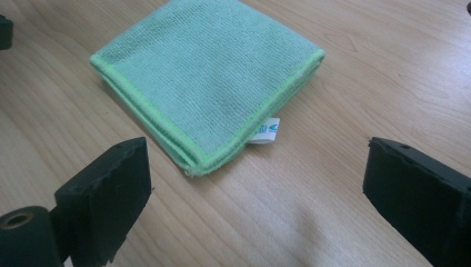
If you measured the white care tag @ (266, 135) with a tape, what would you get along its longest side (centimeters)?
about 1.9 centimeters
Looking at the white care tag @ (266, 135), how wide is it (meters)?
about 0.012 meters
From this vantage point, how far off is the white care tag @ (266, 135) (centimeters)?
about 15.0 centimeters
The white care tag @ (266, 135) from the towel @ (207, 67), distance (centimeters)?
about 6.3 centimeters
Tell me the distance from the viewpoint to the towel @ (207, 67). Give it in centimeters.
about 16.8 centimeters
